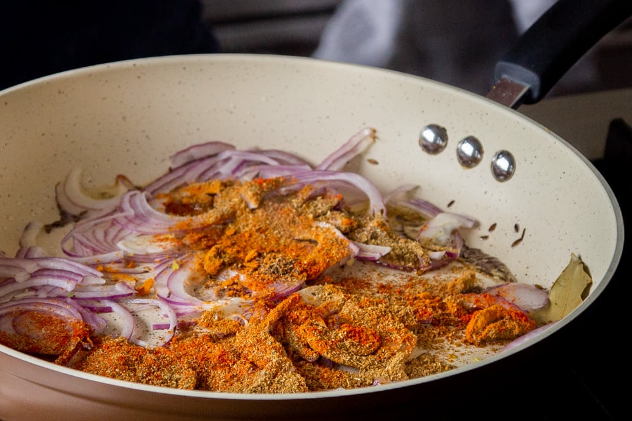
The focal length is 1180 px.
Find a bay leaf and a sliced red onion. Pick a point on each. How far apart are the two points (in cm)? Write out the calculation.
Bay leaf: at (566, 292), depth: about 42.9 cm
Sliced red onion: at (334, 184), depth: about 49.6 cm
Offset across the image: about 9.1 cm
Depth offset = 49.6 - 42.9 = 6.7 cm
Distance = sqrt(offset across the image^2 + depth offset^2) = sqrt(9.1^2 + 6.7^2) = 11.3 cm
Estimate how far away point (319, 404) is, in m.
0.323
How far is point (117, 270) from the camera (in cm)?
45.2
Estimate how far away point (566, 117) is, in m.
0.538
